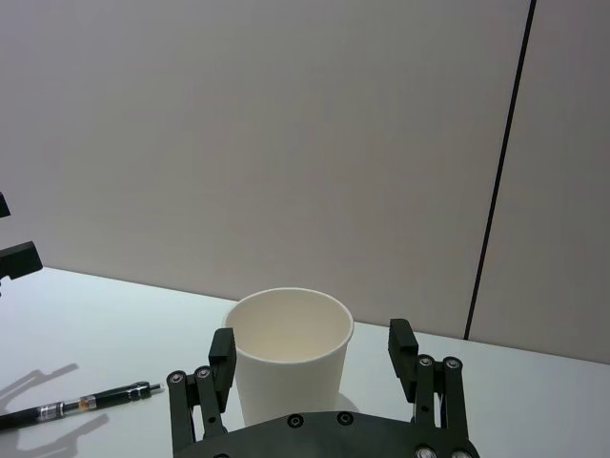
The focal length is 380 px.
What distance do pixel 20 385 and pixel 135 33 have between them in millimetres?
373

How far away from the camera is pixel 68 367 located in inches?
14.72

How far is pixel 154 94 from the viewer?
16.55 inches

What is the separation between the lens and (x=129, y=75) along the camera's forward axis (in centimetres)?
42.1

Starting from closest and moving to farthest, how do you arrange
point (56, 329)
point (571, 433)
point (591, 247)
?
point (571, 433), point (591, 247), point (56, 329)

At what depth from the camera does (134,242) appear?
0.501 metres

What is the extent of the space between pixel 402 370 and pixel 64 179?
516 mm

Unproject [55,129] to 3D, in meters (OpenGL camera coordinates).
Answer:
(-0.314, 0.127, -0.472)

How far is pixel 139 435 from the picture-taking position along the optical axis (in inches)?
12.10

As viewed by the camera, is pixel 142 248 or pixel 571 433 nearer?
pixel 571 433

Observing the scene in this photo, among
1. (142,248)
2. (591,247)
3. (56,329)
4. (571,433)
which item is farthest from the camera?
(142,248)

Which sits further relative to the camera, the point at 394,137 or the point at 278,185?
the point at 278,185

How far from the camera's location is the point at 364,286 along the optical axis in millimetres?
426

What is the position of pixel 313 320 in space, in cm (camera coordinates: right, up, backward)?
(0.8, -7.0, -28.9)

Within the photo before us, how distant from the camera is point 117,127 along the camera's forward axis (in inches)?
17.64

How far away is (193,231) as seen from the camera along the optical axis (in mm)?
468

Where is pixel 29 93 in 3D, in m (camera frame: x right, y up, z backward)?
(-0.342, 0.169, -0.465)

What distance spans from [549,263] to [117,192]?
0.498 metres

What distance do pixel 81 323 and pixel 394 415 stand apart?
14.16 inches

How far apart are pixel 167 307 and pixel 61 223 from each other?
0.209 m

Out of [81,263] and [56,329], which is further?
[81,263]

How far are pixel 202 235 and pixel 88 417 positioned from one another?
0.221 metres

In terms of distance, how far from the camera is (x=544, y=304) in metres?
0.373
